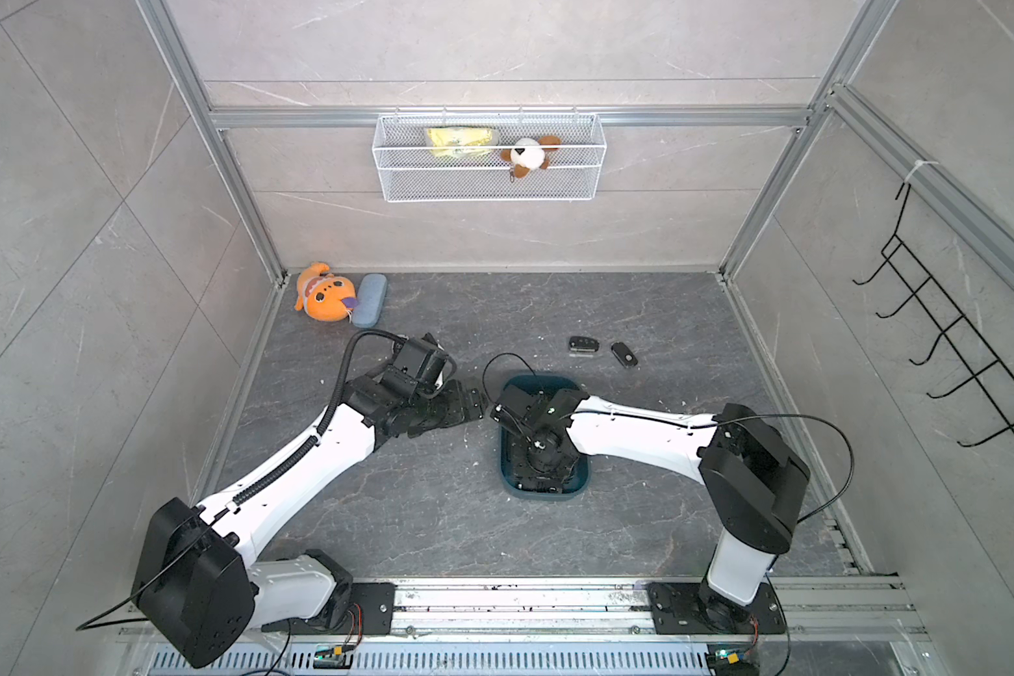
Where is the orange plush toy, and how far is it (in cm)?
(323, 295), 107.1 cm
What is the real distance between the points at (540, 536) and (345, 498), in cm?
35.8
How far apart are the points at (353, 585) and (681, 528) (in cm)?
55.7
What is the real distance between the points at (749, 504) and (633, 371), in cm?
59.5
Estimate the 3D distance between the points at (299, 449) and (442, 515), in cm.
44.1
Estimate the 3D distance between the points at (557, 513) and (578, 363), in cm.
33.1
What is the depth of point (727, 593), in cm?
62.6
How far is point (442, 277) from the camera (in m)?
1.219
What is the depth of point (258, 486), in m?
0.448
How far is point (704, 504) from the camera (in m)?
0.859
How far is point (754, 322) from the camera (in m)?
1.191
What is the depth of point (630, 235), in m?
1.189
